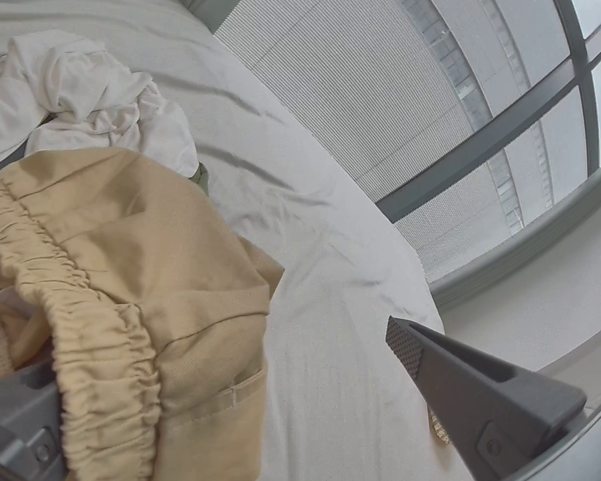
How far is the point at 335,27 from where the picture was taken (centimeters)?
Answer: 89.6 cm
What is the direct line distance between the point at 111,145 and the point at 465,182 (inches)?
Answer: 66.7 in
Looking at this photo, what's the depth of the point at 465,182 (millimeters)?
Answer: 1391 mm
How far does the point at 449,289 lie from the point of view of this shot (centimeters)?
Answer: 184.9 cm
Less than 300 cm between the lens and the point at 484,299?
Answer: Yes
